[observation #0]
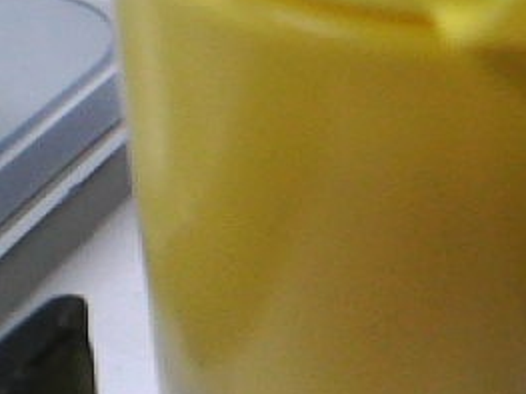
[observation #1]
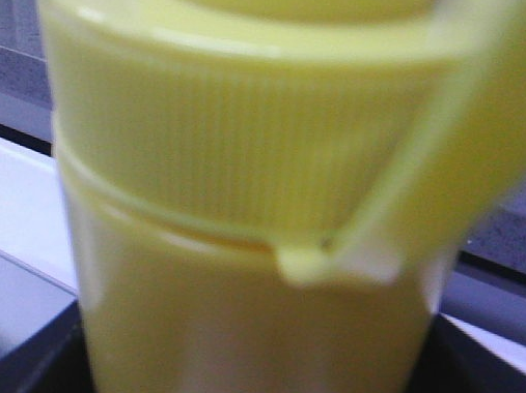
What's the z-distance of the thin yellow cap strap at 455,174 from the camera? 2.6 inches
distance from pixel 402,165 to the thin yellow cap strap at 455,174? 0.3 inches
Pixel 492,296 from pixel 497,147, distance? 13.5 inches
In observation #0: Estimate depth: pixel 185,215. 4.0 inches
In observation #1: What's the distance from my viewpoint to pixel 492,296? 14.5 inches
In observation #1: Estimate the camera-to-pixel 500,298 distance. 14.5 inches
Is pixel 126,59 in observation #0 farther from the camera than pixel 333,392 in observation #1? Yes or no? yes
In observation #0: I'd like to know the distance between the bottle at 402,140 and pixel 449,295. 0.8 inches
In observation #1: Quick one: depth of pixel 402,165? 2.5 inches
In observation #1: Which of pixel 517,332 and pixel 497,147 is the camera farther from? pixel 517,332
